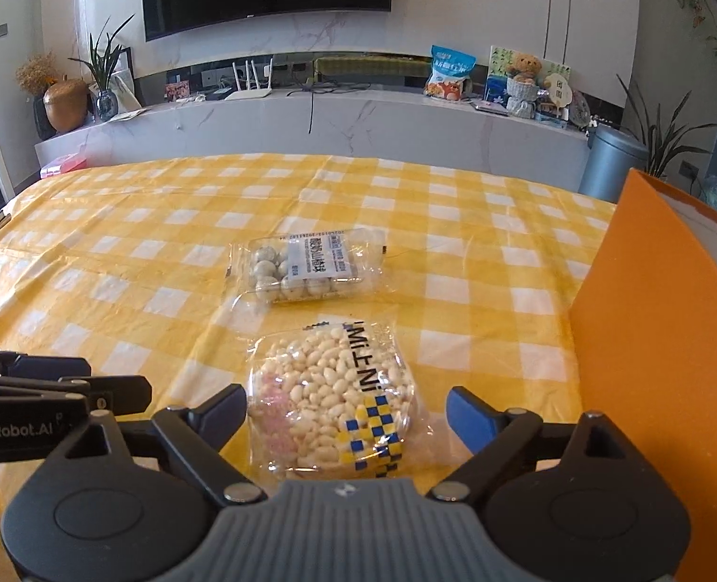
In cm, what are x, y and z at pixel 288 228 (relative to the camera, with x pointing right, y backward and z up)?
(-6.1, -30.2, 5.5)

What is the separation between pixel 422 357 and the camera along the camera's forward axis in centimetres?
20.1

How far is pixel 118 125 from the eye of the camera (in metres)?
1.395

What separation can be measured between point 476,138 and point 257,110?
36.00 inches

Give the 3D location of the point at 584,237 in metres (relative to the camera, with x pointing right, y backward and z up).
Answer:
(0.237, -0.316, 0.059)

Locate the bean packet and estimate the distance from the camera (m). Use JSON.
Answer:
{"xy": [332, 403], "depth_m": 0.151}

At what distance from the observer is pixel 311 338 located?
7.00 inches

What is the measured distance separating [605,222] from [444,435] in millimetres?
353

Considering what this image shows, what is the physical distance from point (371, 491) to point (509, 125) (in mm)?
1496

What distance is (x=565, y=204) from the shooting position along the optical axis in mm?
374

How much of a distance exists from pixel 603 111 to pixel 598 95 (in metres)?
0.091

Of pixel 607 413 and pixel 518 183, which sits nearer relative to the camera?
pixel 607 413

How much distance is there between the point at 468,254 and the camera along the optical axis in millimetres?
280

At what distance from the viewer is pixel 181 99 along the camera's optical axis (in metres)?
1.500

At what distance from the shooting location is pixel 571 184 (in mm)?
1310

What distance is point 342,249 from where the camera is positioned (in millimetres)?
245

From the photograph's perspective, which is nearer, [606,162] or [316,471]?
[316,471]

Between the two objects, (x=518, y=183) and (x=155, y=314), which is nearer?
(x=155, y=314)
